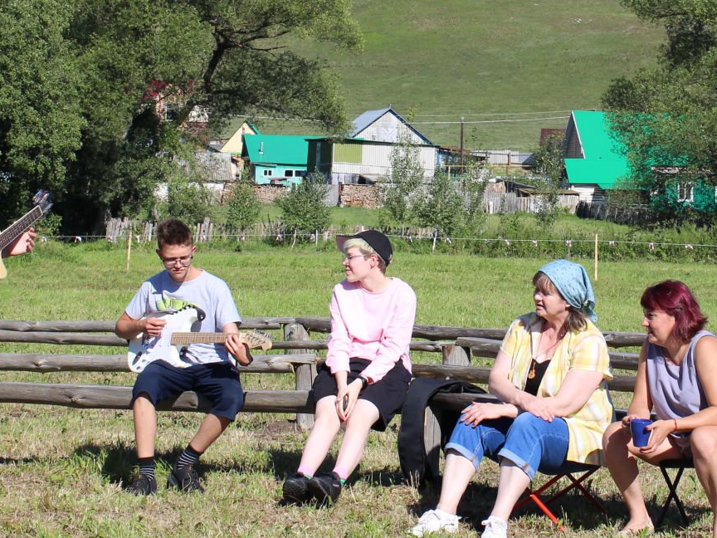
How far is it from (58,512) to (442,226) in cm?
3196

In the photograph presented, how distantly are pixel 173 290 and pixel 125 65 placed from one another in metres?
29.1

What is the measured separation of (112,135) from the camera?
36.2 meters

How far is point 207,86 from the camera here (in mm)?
39150

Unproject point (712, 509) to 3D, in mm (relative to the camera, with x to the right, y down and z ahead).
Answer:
(1824, 1240, 6566)

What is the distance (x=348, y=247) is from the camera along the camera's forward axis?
7.11 m

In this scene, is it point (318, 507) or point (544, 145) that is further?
point (544, 145)

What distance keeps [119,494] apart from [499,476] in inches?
76.8

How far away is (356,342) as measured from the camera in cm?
704

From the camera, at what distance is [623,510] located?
6683 millimetres

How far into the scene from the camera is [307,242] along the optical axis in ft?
126

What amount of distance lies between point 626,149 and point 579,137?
2916cm

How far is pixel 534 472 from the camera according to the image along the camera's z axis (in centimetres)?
611

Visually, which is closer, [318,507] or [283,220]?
[318,507]

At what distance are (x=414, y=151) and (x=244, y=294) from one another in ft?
156

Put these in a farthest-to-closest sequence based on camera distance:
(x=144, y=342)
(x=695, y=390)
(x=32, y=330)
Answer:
(x=32, y=330)
(x=144, y=342)
(x=695, y=390)

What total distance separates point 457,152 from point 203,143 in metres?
38.5

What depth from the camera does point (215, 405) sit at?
7082 mm

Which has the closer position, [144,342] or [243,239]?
[144,342]

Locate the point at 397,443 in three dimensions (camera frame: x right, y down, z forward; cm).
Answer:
(24, 102, 762)

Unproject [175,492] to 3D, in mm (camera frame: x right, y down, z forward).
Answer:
(-939, 1155, 6832)

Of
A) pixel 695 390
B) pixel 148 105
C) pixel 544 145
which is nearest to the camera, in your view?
pixel 695 390

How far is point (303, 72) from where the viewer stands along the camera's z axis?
39.9 m
